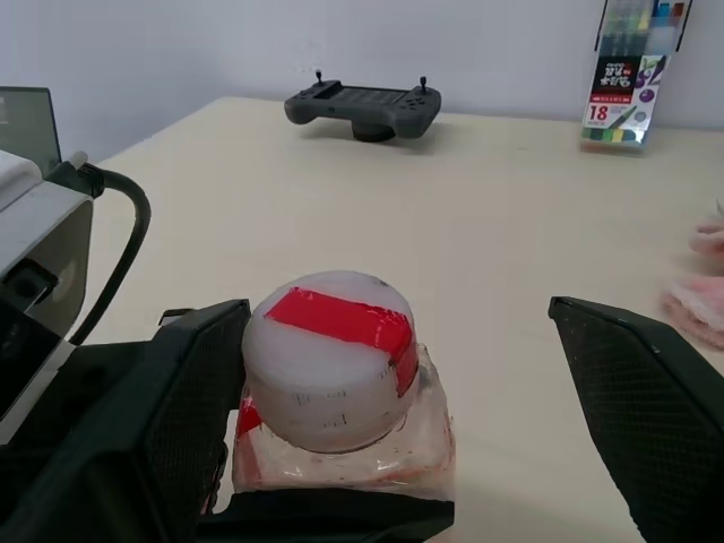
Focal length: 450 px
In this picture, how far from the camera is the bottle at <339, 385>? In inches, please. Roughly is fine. 3 inches
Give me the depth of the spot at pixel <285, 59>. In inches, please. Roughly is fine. 30 inches
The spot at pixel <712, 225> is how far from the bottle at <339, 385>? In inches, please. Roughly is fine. 15 inches
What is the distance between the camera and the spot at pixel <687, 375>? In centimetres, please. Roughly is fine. 6 centimetres
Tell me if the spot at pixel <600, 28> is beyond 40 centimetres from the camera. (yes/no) Yes
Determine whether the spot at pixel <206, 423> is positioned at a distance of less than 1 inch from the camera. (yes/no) No
